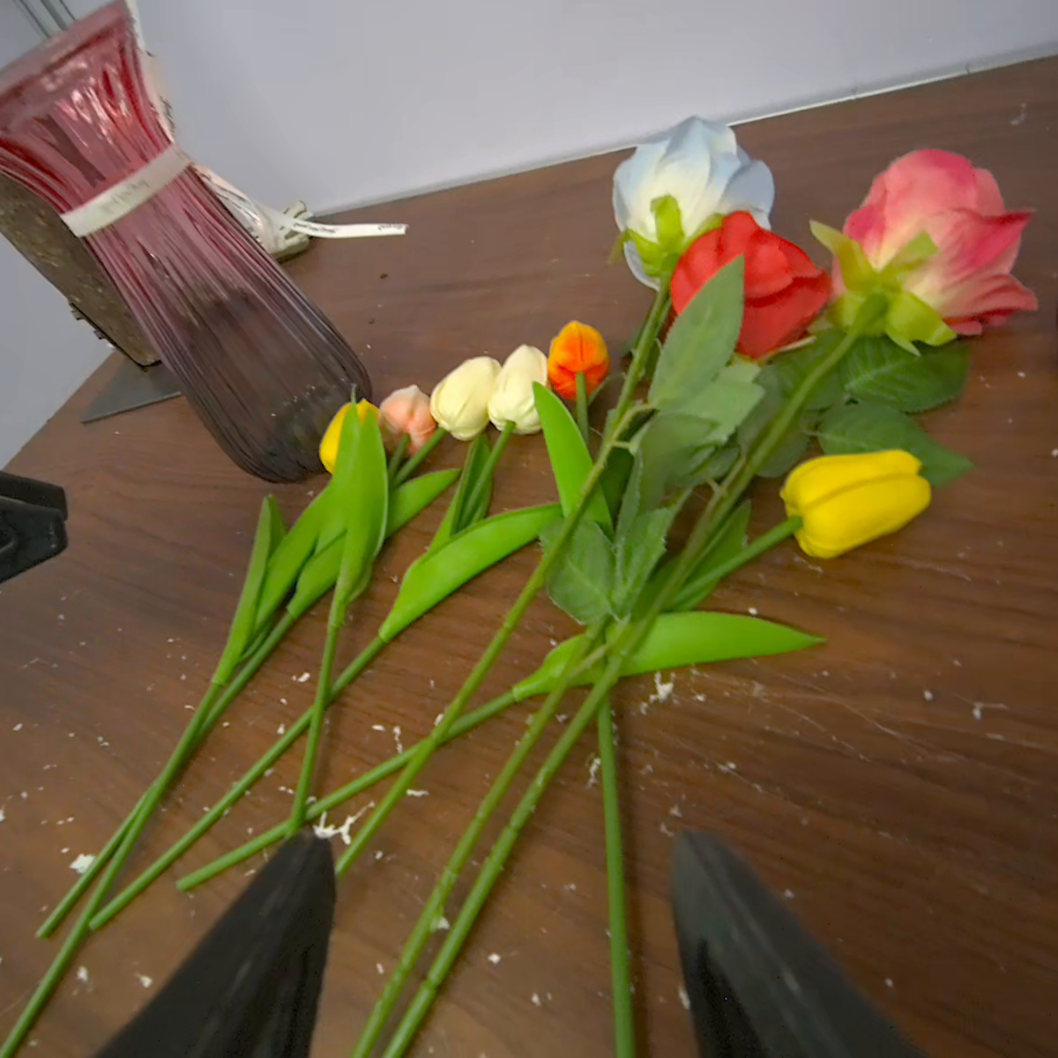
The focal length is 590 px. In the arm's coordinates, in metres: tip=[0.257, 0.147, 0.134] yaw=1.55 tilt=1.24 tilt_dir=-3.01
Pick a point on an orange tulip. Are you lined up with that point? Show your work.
Orange tulip: pixel (575, 350)
Where the gripper would land if lowered vertically: (633, 984)
Offset right in the image: about 0.021 m (measured parallel to the ground, though from here the point appears left of the landing spot)
Offset up in the image: about 0.246 m
Image right, in the arm's axes = (cos(yaw), sin(yaw)) = (cos(1.55), sin(1.55)) = (0.021, 1.000)
Image up, in the arm's axes = (-sin(yaw), cos(yaw)) = (-1.000, 0.021)
Move = offset right * image right + offset up * image up = 0.021 * (0.021, 1.000) + 0.246 * (-1.000, 0.021) = (-0.246, 0.026) m
Target = tip + move = (0.257, 0.147) + (-0.246, 0.026) = (0.011, 0.173) m
Distance to move = sqrt((-0.246)^2 + 0.026^2) = 0.247 m
Lined up (within 0.02 m)? 0.247 >= 0.02, so no
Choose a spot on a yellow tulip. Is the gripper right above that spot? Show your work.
Yellow tulip: pixel (851, 497)
Where the gripper would land if lowered vertically: (633, 984)
Offset right in the image: about 0.103 m
Offset up in the image: about 0.122 m
Image right, in the arm's axes = (cos(yaw), sin(yaw)) = (cos(1.55), sin(1.55)) = (0.021, 1.000)
Image up, in the arm's axes = (-sin(yaw), cos(yaw)) = (-1.000, 0.021)
Move = offset right * image right + offset up * image up = 0.103 * (0.021, 1.000) + 0.122 * (-1.000, 0.021) = (-0.120, 0.106) m
Target = tip + move = (0.257, 0.147) + (-0.120, 0.106) = (0.137, 0.253) m
Distance to move = sqrt((-0.120)^2 + 0.106^2) = 0.160 m
Lined up (within 0.02 m)? 0.160 >= 0.02, so no
